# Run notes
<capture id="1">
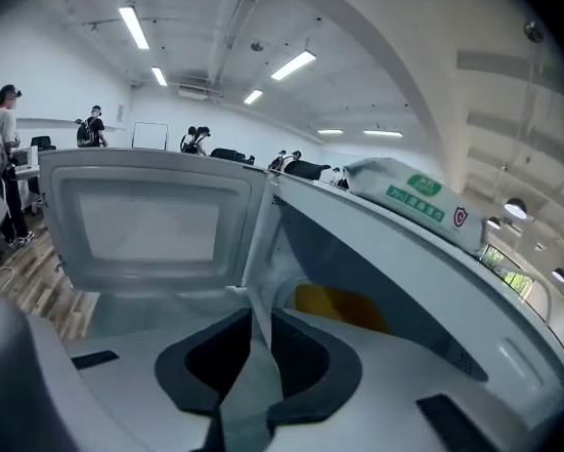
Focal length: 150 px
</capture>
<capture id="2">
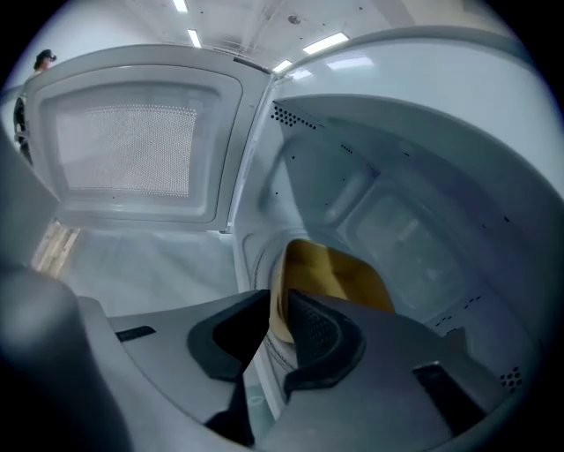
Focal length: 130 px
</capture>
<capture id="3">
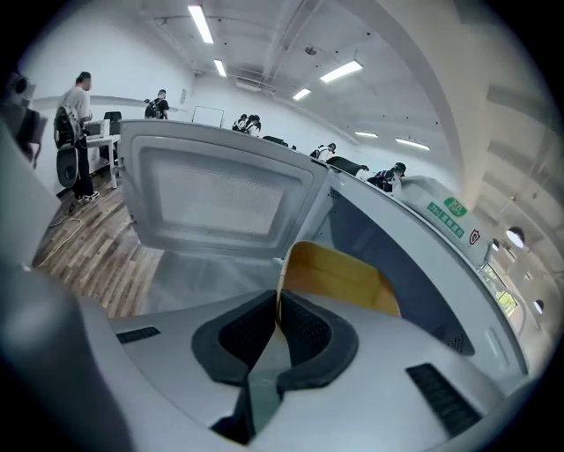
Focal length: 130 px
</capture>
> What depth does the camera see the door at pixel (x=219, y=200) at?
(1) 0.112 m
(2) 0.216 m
(2)
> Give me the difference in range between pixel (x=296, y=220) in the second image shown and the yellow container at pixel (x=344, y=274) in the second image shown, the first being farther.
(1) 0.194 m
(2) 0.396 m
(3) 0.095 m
(3)
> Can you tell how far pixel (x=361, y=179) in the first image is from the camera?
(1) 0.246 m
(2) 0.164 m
(2)
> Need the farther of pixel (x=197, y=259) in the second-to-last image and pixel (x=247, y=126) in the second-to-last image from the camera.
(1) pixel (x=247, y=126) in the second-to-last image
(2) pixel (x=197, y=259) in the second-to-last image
(2)
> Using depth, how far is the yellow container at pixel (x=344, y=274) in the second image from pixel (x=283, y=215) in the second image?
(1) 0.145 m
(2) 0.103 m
(1)
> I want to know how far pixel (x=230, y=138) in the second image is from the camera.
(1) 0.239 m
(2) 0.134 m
(2)
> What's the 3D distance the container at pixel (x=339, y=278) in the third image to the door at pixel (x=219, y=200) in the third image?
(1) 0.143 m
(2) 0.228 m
(2)
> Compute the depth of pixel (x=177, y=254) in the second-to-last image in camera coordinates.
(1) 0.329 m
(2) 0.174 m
(2)
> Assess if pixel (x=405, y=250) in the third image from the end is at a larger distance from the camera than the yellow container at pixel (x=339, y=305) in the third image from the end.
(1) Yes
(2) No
(2)
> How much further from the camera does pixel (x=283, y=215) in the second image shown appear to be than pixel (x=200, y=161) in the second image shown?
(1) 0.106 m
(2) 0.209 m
(1)
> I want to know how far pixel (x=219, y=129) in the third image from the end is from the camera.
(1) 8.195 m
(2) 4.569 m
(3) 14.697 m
(2)
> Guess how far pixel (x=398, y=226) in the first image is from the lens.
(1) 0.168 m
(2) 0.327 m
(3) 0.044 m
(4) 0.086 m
(4)
